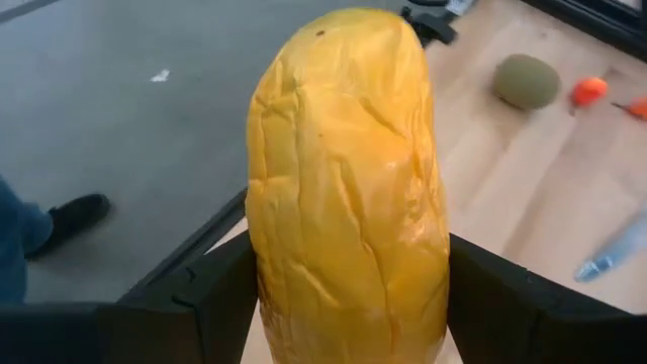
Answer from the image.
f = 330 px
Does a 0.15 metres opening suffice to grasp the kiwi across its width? yes
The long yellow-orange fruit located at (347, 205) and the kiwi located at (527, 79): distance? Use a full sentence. As the crow flies, the long yellow-orange fruit located at (347, 205) to the kiwi located at (527, 79) is 0.375 metres.
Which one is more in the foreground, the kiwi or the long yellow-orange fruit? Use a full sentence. Comparing how far the kiwi and the long yellow-orange fruit are from the camera, the nearer is the long yellow-orange fruit.
